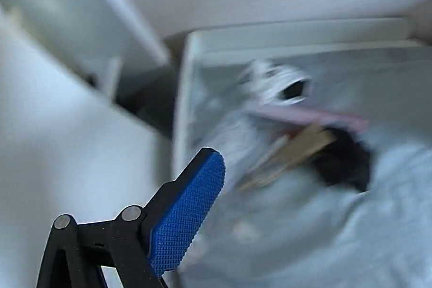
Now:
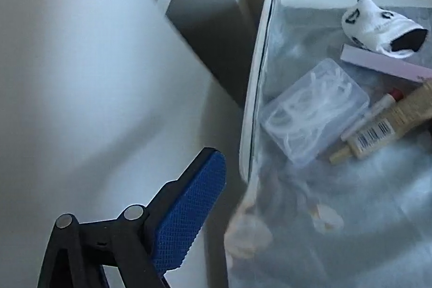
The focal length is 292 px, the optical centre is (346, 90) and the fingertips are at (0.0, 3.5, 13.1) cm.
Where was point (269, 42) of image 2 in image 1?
[194, 97]
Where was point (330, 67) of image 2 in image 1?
[234, 118]
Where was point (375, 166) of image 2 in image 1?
[276, 192]
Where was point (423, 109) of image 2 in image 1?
[308, 146]
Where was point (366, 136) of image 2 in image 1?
[267, 169]
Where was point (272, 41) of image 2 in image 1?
[196, 96]
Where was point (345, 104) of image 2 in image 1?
[251, 145]
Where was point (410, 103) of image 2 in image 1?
[298, 142]
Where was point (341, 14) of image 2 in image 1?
[238, 75]
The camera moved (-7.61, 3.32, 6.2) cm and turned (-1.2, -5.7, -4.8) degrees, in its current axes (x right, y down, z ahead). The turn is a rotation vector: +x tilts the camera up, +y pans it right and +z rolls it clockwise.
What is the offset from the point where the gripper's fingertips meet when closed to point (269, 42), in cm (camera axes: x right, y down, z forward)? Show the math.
In image 1: (194, 97)
Lens distortion: too large to triangulate
Depth ≈ 27.3 cm
Right of the camera ≈ -7.4 cm
Down from the camera ≈ -4.7 cm
Offset = (right, down, depth) − fingertips = (-7.4, -4.7, 27.3) − (0.0, 3.5, 13.1) = (-7.4, -8.2, 14.2) cm
Between the fingers? no
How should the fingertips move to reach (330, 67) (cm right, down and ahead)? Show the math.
In image 1: (234, 118)
Lens distortion: too large to triangulate
Depth ≈ 24.5 cm
Right of the camera = (x − centre x) × depth / focal length = (330 − 346) × 24.5 / 292 = -1.3 cm
Down from the camera = (y − centre y) × depth / focal length = (67 − 90) × 24.5 / 292 = -1.9 cm
Offset = (right, down, depth) − fingertips = (-1.3, -1.9, 24.5) − (0.0, 3.5, 13.1) = (-1.3, -5.4, 11.4) cm
Between the fingers? no
